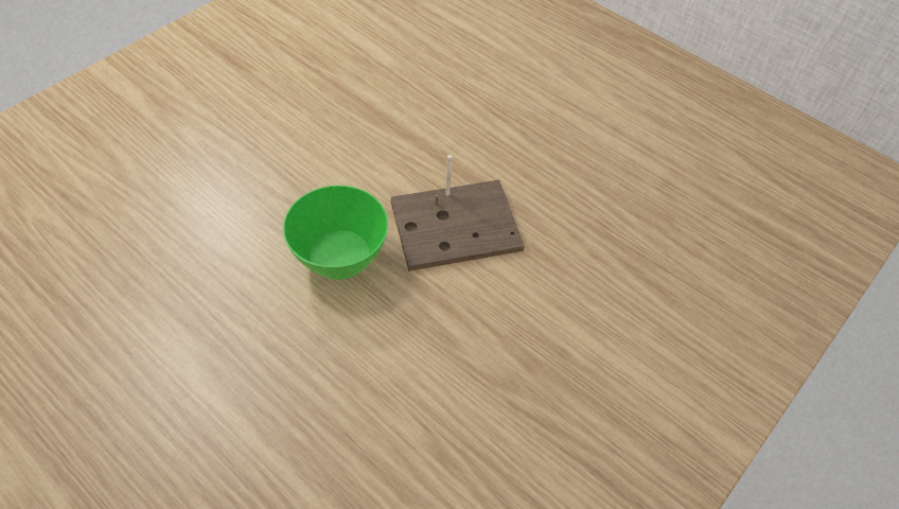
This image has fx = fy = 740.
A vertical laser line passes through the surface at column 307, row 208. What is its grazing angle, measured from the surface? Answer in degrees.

18 degrees.

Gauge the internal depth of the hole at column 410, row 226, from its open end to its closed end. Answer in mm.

8 millimeters.

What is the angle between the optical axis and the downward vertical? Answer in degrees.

36 degrees.

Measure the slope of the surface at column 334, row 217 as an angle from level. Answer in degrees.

63 degrees.

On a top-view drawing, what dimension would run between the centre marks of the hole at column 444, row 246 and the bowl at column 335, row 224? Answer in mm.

128 millimeters.

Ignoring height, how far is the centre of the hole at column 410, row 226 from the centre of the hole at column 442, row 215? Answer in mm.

44 millimeters.

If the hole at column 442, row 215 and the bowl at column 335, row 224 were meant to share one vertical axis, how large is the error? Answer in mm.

139 millimeters.

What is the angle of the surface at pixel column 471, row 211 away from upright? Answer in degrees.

90 degrees.

